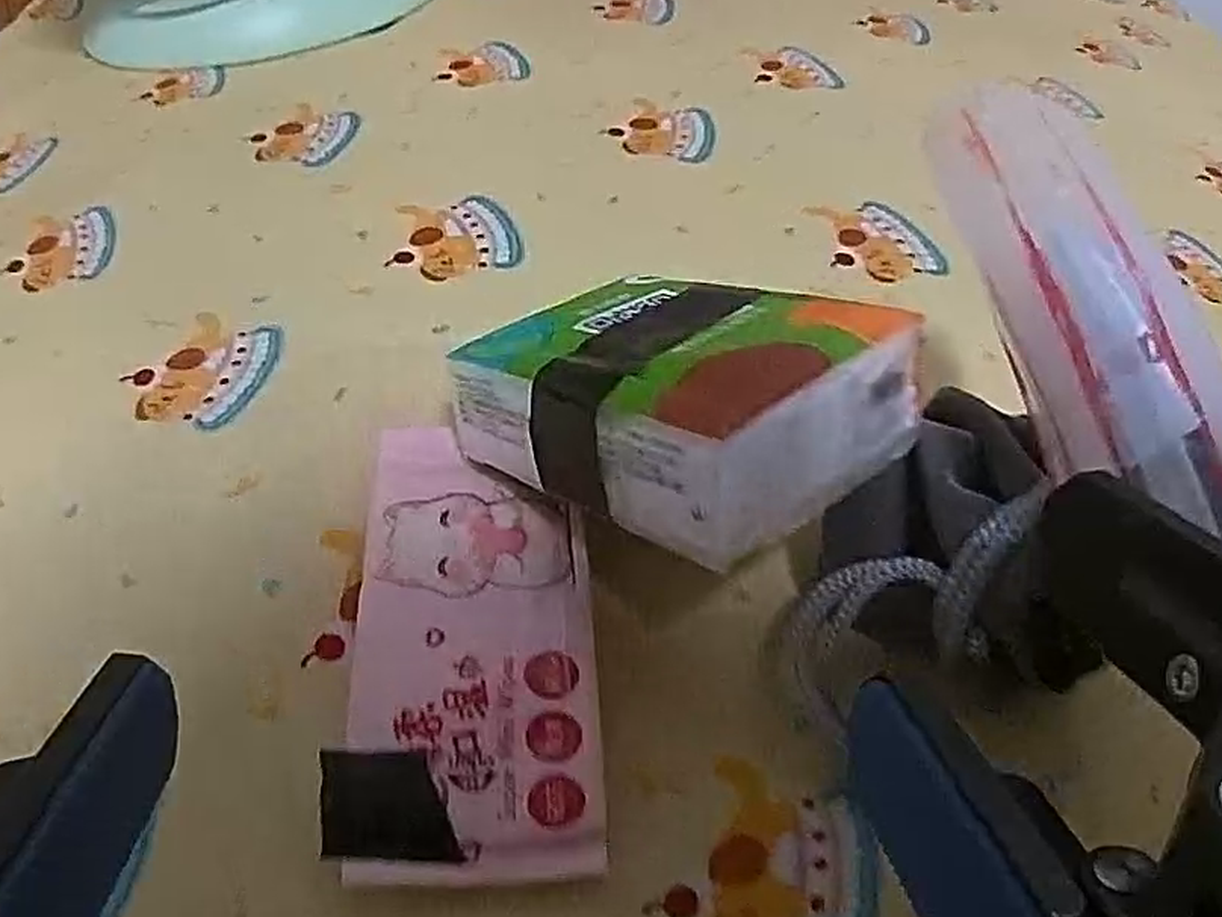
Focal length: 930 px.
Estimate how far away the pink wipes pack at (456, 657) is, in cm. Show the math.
True span ≈ 3.8 cm
Edges: (352, 655), (591, 660)
Apparent span = √((591 - 352)² + (660 - 655)²) = 239 px
Distance from the camera = focal length × true span / apparent span = 930 × 3.8 / 239 = 14.8 cm
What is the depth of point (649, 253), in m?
0.237
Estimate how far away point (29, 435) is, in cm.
19.7
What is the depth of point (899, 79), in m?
0.320
